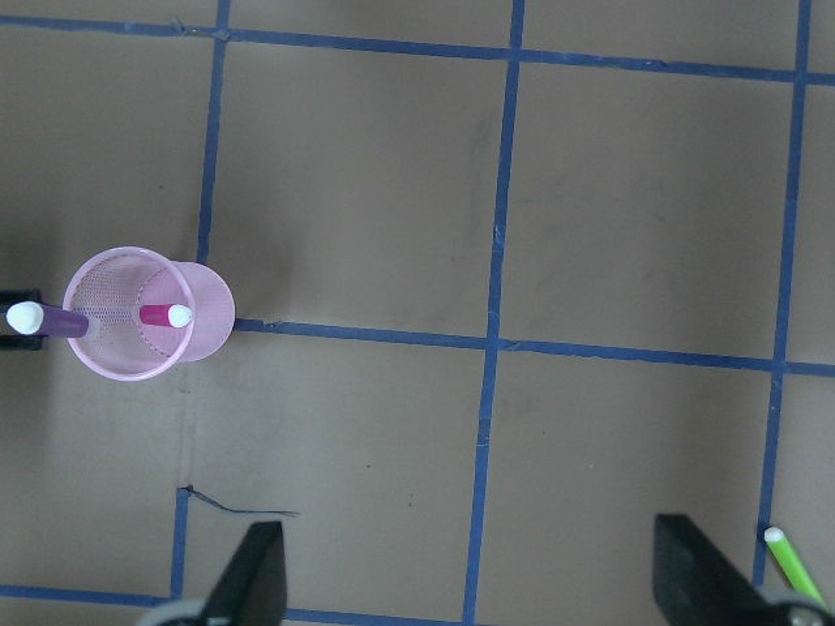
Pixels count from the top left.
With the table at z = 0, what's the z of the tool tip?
34.3 centimeters
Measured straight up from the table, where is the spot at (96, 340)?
7.6 centimeters
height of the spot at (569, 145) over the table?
0.0 centimeters
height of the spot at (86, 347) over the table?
9.0 centimeters
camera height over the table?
50.2 centimeters
